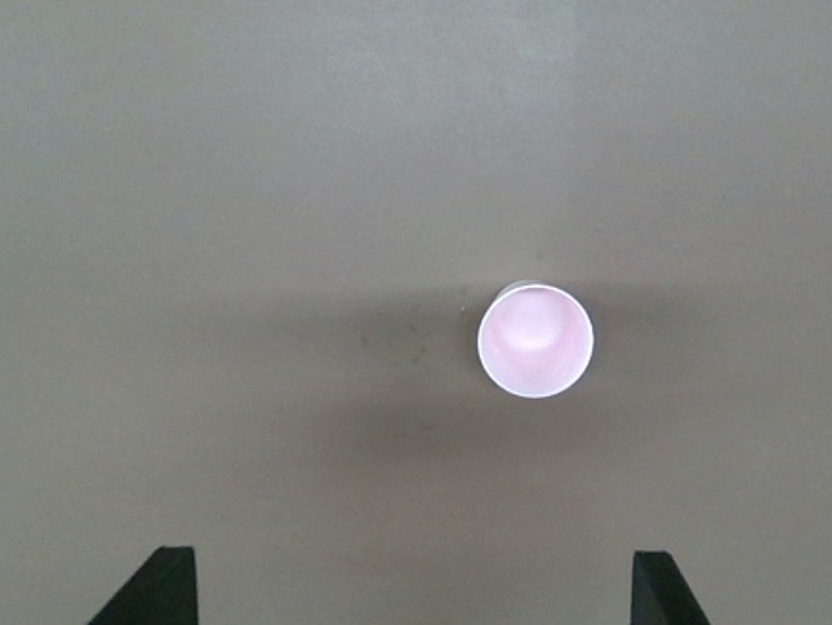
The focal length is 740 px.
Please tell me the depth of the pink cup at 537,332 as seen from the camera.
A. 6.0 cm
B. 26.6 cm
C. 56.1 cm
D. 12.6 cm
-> C
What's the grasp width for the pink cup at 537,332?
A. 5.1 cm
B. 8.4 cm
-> B
